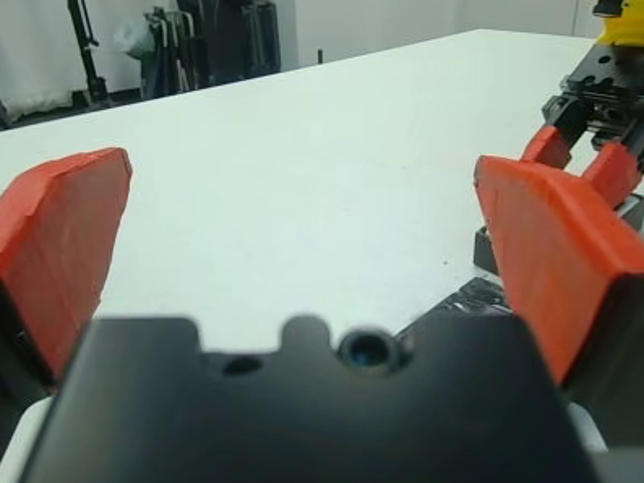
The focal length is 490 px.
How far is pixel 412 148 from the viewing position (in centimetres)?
45.5

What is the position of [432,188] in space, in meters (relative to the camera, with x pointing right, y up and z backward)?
(0.085, 0.041, -0.379)

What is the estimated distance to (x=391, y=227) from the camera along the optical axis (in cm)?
32.9

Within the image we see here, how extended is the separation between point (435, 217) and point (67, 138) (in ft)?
1.296

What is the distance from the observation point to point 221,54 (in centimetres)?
190.9

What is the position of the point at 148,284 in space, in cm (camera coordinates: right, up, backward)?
(-10.1, -2.5, -28.2)

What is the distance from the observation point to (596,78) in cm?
27.6

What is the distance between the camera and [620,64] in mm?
273

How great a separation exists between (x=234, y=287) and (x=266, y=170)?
0.539 feet

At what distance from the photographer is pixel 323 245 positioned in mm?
312

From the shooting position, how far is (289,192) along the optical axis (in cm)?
37.9

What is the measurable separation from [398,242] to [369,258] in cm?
2.7

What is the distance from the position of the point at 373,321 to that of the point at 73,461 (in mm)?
211

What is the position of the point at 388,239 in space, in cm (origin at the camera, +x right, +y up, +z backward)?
(4.3, 0.2, -31.6)

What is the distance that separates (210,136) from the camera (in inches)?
19.37

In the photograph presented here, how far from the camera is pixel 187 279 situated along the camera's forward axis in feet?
0.937

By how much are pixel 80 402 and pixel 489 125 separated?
51.3cm

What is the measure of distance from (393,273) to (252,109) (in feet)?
1.195
